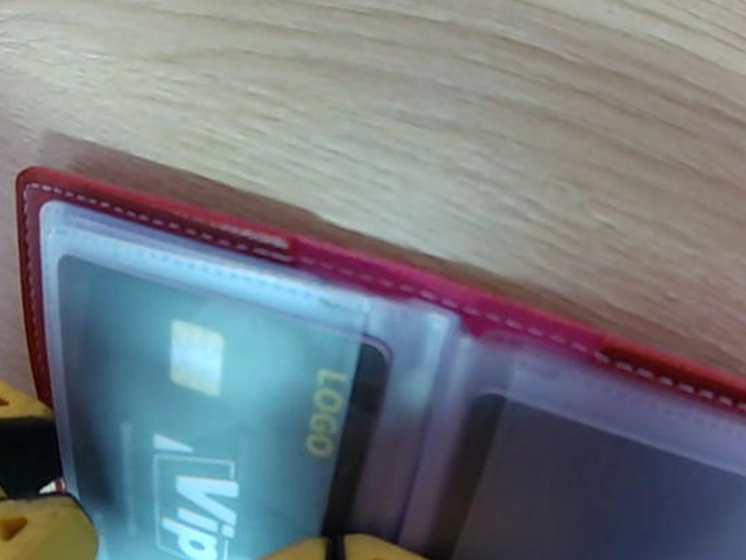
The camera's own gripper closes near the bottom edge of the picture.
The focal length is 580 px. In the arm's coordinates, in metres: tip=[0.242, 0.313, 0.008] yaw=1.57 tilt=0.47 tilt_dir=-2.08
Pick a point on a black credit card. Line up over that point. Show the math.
Black credit card: pixel (221, 416)
Going straight down, the gripper lands at: (355, 542)
Error right in the picture ≈ -0.019 m
Error up in the picture ≈ 0.027 m
Picture right, in the arm's axes = (cos(yaw), sin(yaw)) = (cos(1.57), sin(1.57)) = (0.001, 1.000)
Picture up, in the arm's axes = (-sin(yaw), cos(yaw)) = (-1.000, 0.001)
Move = error right × picture right + error up × picture up = -0.019 × (0.001, 1.000) + 0.027 × (-1.000, 0.001) = (-0.027, -0.019) m
Target = tip + move = (0.242, 0.313) + (-0.027, -0.019) = (0.215, 0.294) m
Distance to move = √((-0.027)² + (-0.019)²) = 0.033 m
Already lined up (within 0.02 m)? 0.033 ≥ 0.02, so no
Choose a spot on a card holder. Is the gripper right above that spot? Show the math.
Card holder: pixel (259, 390)
Going straight down, the gripper lands at: (355, 542)
Error right in the picture ≈ -0.012 m
Error up in the picture ≈ 0.033 m
Picture right, in the arm's axes = (cos(yaw), sin(yaw)) = (cos(1.57), sin(1.57)) = (0.001, 1.000)
Picture up, in the arm's axes = (-sin(yaw), cos(yaw)) = (-1.000, 0.001)
Move = error right × picture right + error up × picture up = -0.012 × (0.001, 1.000) + 0.033 × (-1.000, 0.001) = (-0.033, -0.012) m
Target = tip + move = (0.242, 0.313) + (-0.033, -0.012) = (0.209, 0.301) m
Distance to move = √((-0.033)² + (-0.012)²) = 0.035 m
Lined up (within 0.02 m)? 0.035 ≥ 0.02, so no
